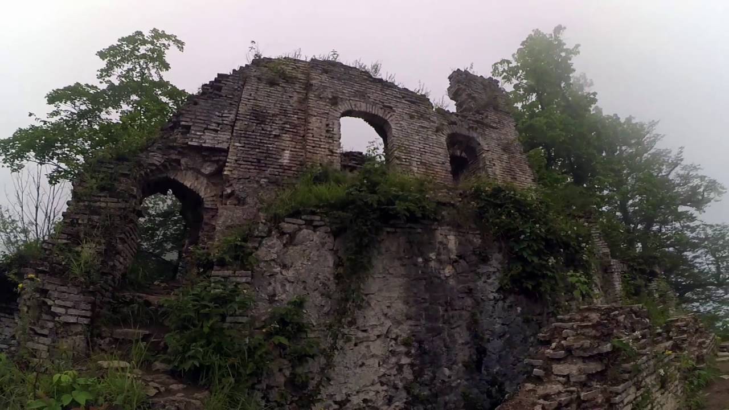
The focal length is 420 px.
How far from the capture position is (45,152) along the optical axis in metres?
10.5

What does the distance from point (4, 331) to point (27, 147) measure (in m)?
4.69

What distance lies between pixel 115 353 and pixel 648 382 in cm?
584

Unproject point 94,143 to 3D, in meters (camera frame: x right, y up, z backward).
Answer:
(-6.73, 1.54, -10.43)

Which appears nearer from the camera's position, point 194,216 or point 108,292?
point 108,292

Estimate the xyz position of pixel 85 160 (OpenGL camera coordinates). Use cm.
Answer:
(-425, 67, -636)

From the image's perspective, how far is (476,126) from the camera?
9797 mm

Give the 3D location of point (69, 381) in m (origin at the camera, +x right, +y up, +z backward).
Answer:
(-2.56, -1.53, -3.63)

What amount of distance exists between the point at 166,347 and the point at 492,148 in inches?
304

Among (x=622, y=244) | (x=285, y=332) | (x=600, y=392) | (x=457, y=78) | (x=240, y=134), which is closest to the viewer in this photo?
(x=600, y=392)

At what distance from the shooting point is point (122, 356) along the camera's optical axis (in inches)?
182

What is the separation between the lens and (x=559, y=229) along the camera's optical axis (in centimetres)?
705

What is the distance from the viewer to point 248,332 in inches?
190

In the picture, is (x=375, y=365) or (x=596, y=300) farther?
(x=596, y=300)

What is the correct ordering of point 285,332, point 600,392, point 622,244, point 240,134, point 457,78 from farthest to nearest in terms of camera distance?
1. point 622,244
2. point 457,78
3. point 240,134
4. point 285,332
5. point 600,392

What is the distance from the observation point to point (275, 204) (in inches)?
243

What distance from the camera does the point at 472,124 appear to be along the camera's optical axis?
9766 mm

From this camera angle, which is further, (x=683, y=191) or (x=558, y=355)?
(x=683, y=191)

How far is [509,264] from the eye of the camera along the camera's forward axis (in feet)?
21.3

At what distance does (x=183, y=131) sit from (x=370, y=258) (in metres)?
4.00

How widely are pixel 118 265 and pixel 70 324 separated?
1.06m

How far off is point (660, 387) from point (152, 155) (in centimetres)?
769

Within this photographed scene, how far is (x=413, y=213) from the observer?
623cm
